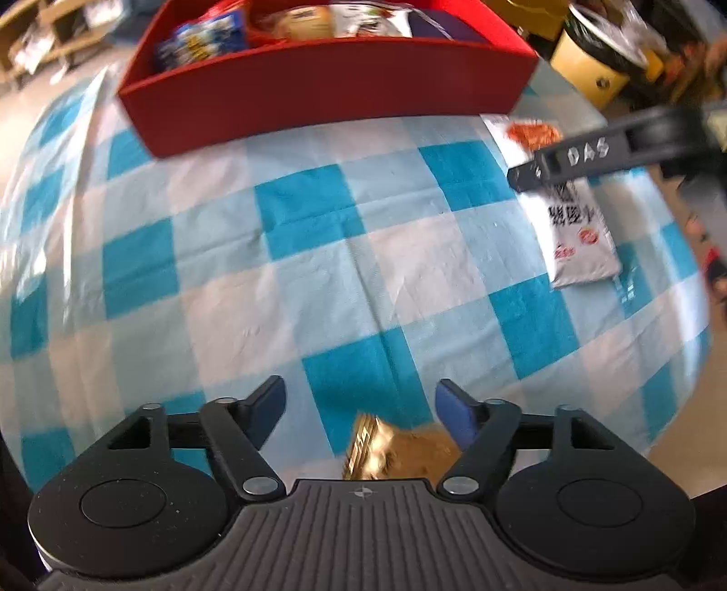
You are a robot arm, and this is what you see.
Query: How far does pixel (600, 437) lie from the point of view of this shot? Use millimeters.
Result: 70
Query: If you stretched a string from pixel (171, 378) straight to pixel (515, 92), how long would it be? Use millimeters.
Result: 292
Query: Depth reading at pixel (171, 378)? Use millimeters.
Result: 153
Query: How far back from the lens is pixel (90, 311)? Use millimeters.
Result: 154
Query: Estimate how far from the lens pixel (515, 92) is. Use millimeters.
Result: 197
